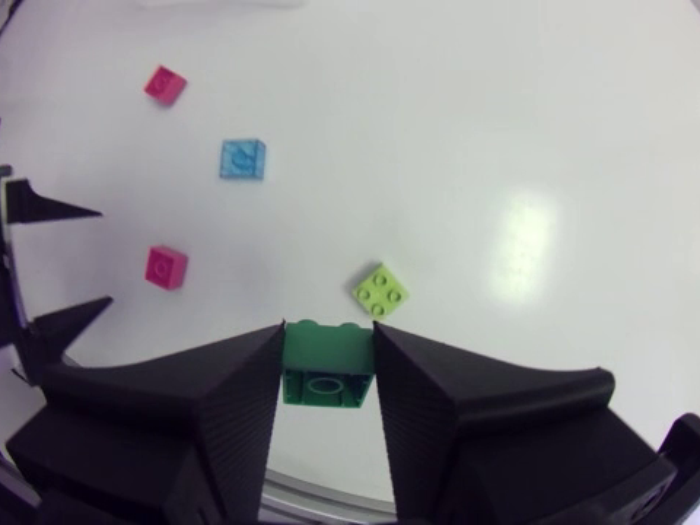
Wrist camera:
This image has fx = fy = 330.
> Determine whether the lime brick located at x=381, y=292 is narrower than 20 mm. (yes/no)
no
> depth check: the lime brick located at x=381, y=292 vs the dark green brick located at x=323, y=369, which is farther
It's the lime brick.
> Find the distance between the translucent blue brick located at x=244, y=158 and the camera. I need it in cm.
Close to 25 cm.
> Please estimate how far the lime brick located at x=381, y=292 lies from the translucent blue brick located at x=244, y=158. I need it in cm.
Approximately 15 cm.
